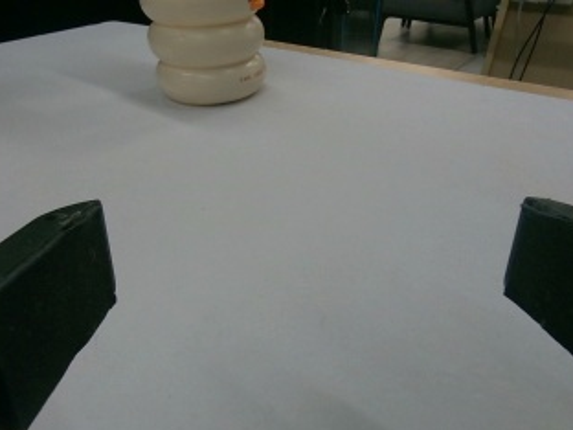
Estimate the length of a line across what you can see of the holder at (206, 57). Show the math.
Real size ≈ 9.3 cm
Edges: (153, 53), (259, 53)
Size in the image = 259 - 153 = 106 px
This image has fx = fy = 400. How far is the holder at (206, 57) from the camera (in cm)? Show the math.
Depth = focal length · real size / size in the image = 400 · 9.3 / 106 = 35.1 cm
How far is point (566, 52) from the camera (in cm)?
122.8
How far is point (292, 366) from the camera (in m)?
0.150
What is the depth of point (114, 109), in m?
0.359
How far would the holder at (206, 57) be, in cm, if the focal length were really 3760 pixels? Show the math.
Depth = focal length · real size / size in the image = 3760 · 9.3 / 106 = 329.9 cm
